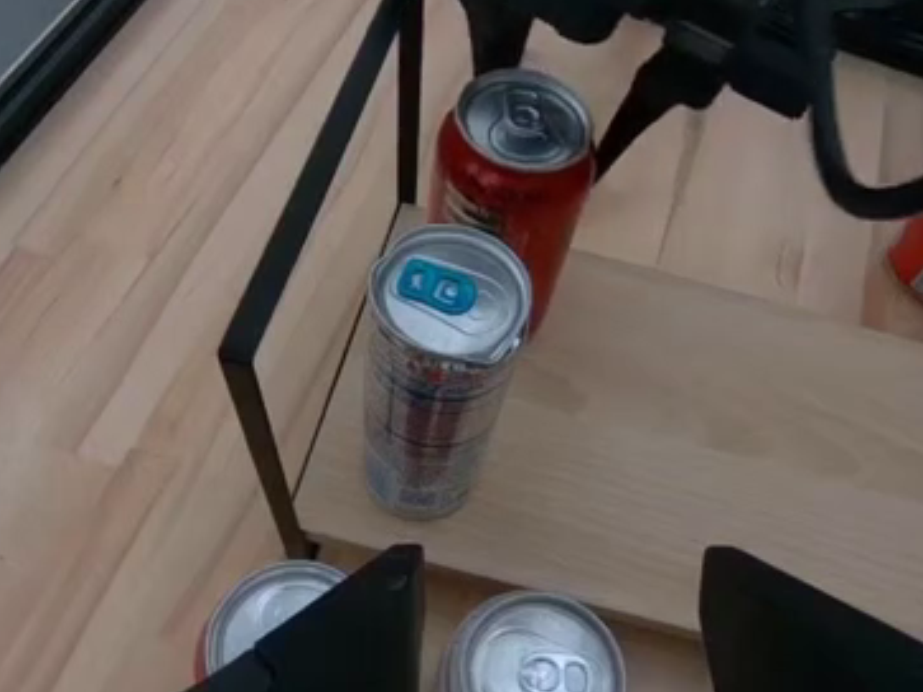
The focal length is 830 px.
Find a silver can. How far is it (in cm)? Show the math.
Pixel: (451, 288)
Opposite edges: (367, 370), (510, 374)
Apparent size = sqrt((510 - 367)**2 + (374 - 370)**2) = 143 px
Real size ~ 4.9 cm
Distance from the camera = focal length * real size / apparent size = 830 * 4.9 / 143 = 28.4 cm
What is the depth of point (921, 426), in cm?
43.5
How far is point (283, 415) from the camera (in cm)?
43.1
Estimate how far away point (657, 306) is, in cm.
44.5
